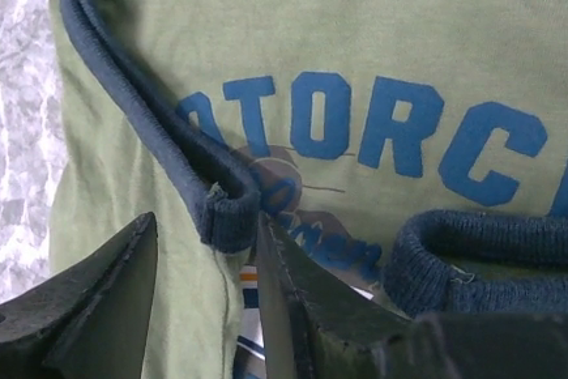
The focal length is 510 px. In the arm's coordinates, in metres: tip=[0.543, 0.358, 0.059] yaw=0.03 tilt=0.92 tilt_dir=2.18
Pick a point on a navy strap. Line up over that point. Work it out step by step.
Navy strap: pixel (214, 183)
Where the gripper would land: (219, 220)
Gap right in the picture ≈ -0.013 m
Gap up in the picture ≈ 0.008 m
Picture right, in the arm's axes = (cos(yaw), sin(yaw)) = (cos(0.03), sin(0.03)) = (1.000, 0.030)
Picture up, in the arm's axes = (-sin(yaw), cos(yaw)) = (-0.030, 1.000)
Move = gap right × picture right + gap up × picture up = -0.013 × (1.000, 0.030) + 0.008 × (-0.030, 1.000) = (-0.013, 0.008) m
Goal = tip + move = (0.543, 0.358) + (-0.013, 0.008) = (0.530, 0.366) m
Length of the move = √((-0.013)² + 0.008²) = 0.015 m
Lined up before moving (within 0.02 m)? 0.015 < 0.02, so yes
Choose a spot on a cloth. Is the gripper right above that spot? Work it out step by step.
Cloth: pixel (341, 43)
Where the gripper would land: (219, 220)
Gap right in the picture ≈ 0.026 m
Gap up in the picture ≈ 0.053 m
Picture right, in the arm's axes = (cos(yaw), sin(yaw)) = (cos(0.03), sin(0.03)) = (1.000, 0.030)
Picture up, in the arm's axes = (-sin(yaw), cos(yaw)) = (-0.030, 1.000)
Move = gap right × picture right + gap up × picture up = 0.026 × (1.000, 0.030) + 0.053 × (-0.030, 1.000) = (0.024, 0.054) m
Goal = tip + move = (0.543, 0.358) + (0.024, 0.054) = (0.567, 0.412) m
Length of the move = √(0.024² + 0.054²) = 0.059 m
Lined up (within 0.02 m)? 0.059 ≥ 0.02, so no
